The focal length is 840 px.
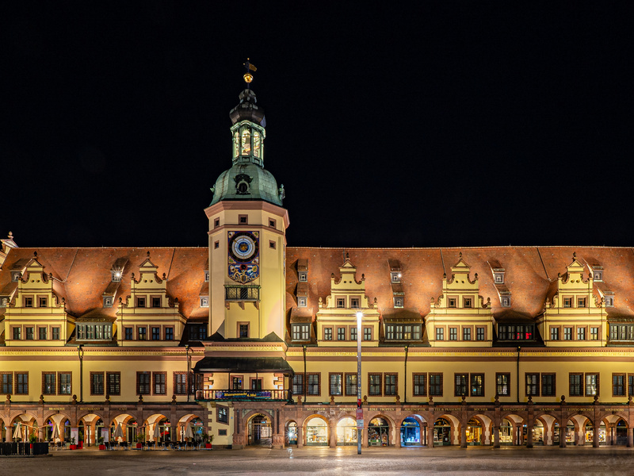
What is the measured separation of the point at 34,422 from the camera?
6600 cm

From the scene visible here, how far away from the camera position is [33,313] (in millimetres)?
66443

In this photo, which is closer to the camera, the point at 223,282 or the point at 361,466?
the point at 361,466

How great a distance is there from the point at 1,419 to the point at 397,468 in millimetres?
36915

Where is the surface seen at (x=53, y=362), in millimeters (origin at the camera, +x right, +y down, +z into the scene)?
(-20387, 9666, 66073)

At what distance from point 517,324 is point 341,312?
545 inches

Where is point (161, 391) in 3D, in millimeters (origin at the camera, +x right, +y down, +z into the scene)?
(-12012, 11841, 65589)

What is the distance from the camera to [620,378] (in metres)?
64.5

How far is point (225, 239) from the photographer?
64410 mm

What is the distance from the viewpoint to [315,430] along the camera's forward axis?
213 ft

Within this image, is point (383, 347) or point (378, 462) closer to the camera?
point (378, 462)

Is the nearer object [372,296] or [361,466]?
[361,466]

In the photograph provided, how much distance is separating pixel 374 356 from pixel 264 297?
971 centimetres

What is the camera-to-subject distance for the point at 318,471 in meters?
40.0

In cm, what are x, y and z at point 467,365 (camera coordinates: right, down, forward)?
(1171, 987, 6506)

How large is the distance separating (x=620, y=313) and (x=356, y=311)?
69.0 ft

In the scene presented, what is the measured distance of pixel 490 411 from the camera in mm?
63946

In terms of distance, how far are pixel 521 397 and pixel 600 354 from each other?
274 inches

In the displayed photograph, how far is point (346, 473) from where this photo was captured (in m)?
39.2

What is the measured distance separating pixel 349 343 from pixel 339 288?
436 cm

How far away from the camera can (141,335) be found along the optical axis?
217ft
